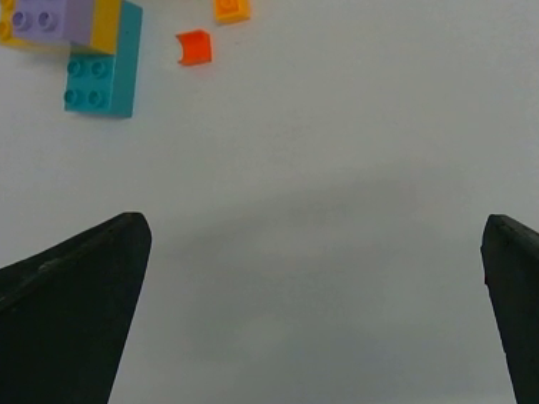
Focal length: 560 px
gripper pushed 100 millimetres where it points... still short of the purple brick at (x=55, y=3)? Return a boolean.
true
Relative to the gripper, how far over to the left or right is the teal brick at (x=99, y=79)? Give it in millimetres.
121 millimetres left to line up with the teal brick at (x=99, y=79).
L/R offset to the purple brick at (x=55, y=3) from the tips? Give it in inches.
My estimate is 5.0 inches left.
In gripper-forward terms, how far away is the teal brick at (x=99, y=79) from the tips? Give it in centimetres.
Estimated 14.5 centimetres.
